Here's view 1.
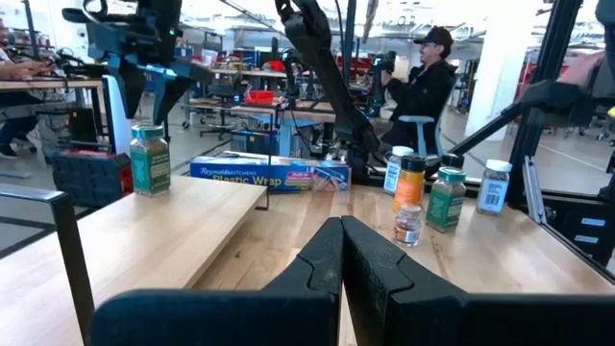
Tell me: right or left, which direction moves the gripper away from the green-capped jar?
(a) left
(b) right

b

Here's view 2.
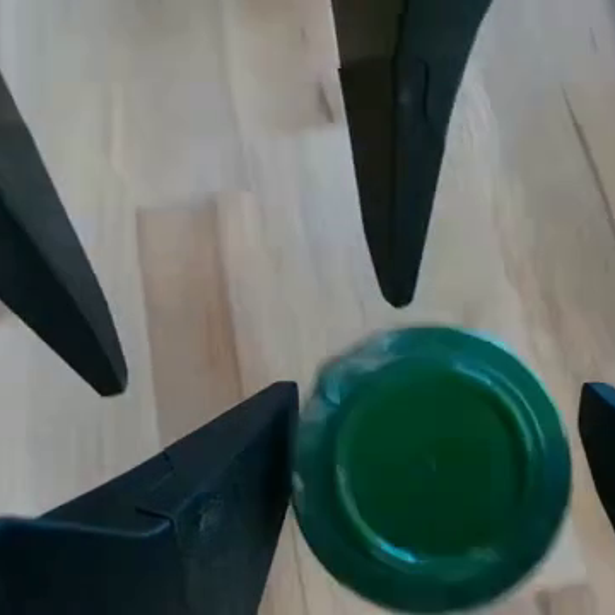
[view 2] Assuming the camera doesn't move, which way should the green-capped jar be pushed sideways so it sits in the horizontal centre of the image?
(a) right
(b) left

b

